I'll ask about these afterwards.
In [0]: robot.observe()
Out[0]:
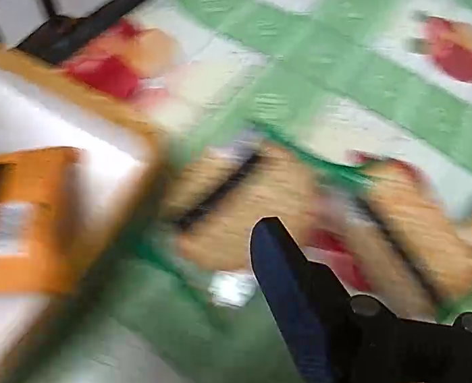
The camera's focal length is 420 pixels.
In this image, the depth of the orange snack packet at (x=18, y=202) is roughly 167 mm.
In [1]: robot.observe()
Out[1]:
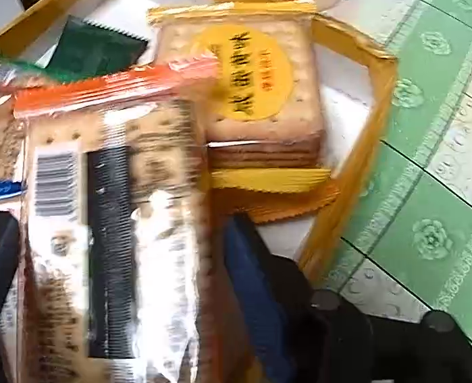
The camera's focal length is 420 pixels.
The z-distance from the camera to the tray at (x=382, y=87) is 181 mm.
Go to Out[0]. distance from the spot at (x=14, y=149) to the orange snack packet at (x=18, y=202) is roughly 65 mm
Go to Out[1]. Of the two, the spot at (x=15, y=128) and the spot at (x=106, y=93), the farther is the spot at (x=15, y=128).
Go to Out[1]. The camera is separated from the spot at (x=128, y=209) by 113 mm.
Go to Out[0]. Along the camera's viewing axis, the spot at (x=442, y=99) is 274 mm out.
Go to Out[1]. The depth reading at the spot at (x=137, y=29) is 227 mm.
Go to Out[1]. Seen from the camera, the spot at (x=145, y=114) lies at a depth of 120 mm.
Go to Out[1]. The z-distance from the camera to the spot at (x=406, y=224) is 193 mm.
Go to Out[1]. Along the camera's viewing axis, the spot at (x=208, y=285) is 108 mm out.
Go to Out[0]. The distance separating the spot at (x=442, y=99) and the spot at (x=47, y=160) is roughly 264 mm.
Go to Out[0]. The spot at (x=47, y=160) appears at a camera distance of 187 mm.
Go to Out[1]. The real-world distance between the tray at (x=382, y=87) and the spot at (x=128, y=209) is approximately 130 mm.
